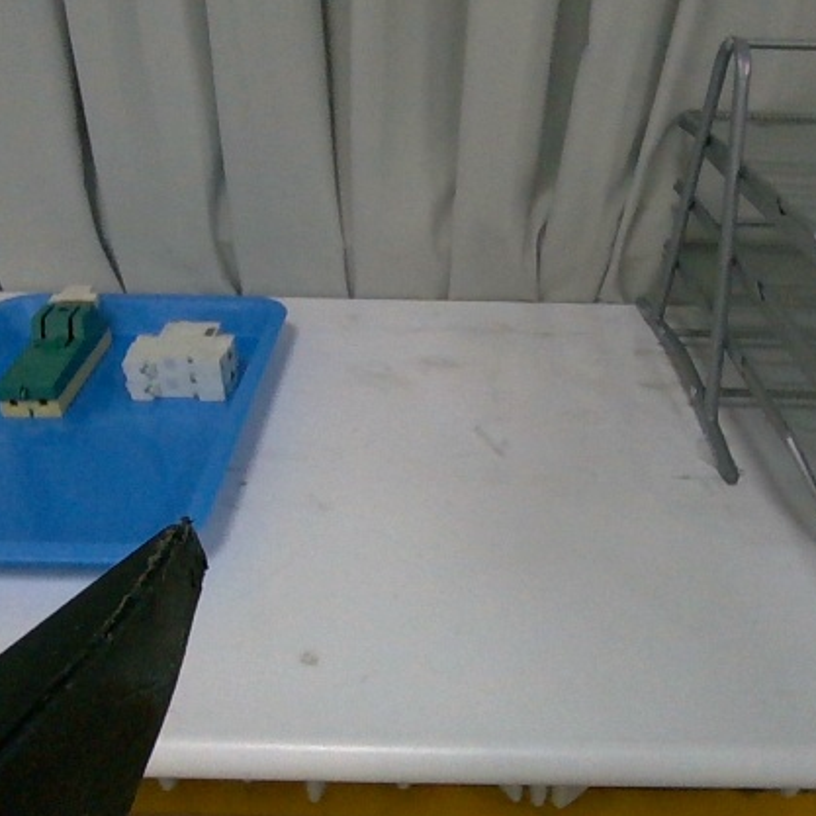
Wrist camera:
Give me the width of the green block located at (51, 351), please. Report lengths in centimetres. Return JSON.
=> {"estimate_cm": 5.1}
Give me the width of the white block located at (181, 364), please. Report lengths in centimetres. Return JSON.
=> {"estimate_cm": 8.2}
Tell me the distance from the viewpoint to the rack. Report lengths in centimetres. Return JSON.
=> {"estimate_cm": 53.8}
